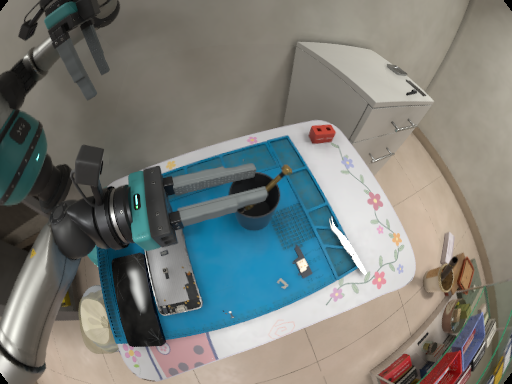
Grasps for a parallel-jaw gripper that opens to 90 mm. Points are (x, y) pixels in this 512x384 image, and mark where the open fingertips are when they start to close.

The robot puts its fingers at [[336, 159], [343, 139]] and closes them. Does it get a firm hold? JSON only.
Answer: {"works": false, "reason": "misses"}

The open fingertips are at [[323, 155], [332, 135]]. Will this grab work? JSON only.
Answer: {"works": false, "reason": "slips"}

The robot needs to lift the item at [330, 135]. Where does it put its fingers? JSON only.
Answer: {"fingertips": [[304, 138], [336, 135]]}

